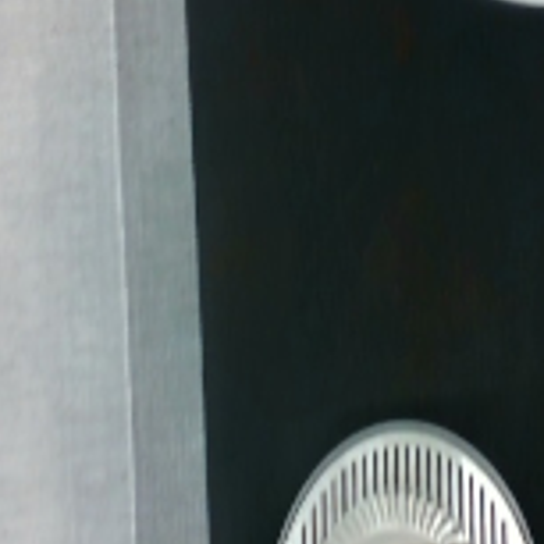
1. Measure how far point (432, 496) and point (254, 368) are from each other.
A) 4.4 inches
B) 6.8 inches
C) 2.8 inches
A) 4.4 inches
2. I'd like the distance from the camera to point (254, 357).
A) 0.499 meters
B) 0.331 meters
A) 0.499 meters
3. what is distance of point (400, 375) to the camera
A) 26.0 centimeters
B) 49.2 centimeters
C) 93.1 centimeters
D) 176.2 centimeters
B) 49.2 centimeters
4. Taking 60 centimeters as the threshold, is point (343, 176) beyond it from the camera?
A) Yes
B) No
B) No
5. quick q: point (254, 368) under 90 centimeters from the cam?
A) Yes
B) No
A) Yes
